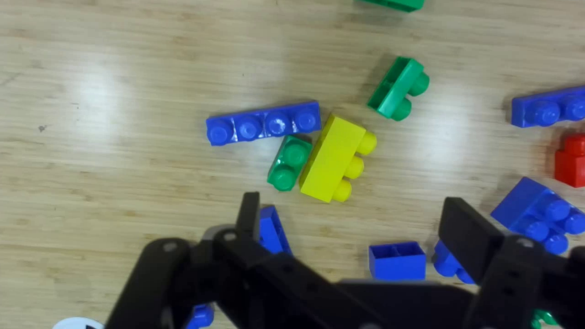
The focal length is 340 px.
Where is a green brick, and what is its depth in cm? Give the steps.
Location: (291, 159)
Endpoints: (276, 189), (300, 140)
Apparent span = √((300 - 276)² + (189 - 140)²) = 55 px
Real span ≈ 6.2 cm
Distance = focal length × real span / apparent span = 340 × 6.2 / 55 = 38.3 cm
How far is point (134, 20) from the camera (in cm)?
35.8
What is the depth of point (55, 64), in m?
0.371
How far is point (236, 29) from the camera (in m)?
0.362
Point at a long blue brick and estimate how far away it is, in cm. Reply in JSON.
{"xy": [533, 211], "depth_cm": 38.9}
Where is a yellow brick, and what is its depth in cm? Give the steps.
Location: (334, 162)
Endpoints: (319, 199), (355, 124)
Apparent span = √((355 - 319)² + (199 - 124)²) = 83 px
Real span ≈ 9.5 cm
Distance = focal length × real span / apparent span = 340 × 9.5 / 83 = 38.9 cm
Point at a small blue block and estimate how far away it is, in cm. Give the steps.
Location: (248, 126)
Endpoints: (207, 132), (319, 115)
Apparent span = √((319 - 207)² + (132 - 115)²) = 113 px
Real span ≈ 12.4 cm
Distance = focal length × real span / apparent span = 340 × 12.4 / 113 = 37.3 cm
